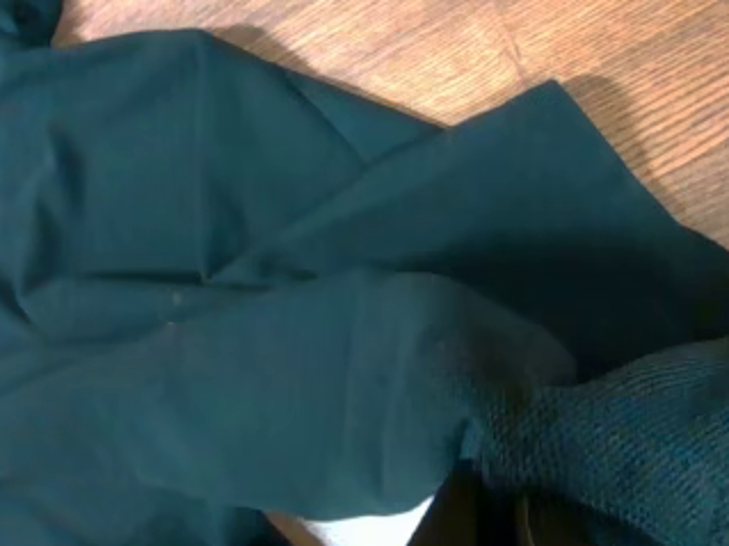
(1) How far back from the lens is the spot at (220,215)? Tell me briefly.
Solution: Roughly 36.9 cm.
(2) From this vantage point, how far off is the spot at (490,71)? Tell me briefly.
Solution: Its depth is about 30.6 cm.
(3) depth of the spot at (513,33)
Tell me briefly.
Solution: 30.1 cm.
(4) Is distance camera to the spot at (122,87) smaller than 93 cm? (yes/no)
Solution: Yes.
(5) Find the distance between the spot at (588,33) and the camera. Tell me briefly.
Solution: Depth: 28.6 cm.
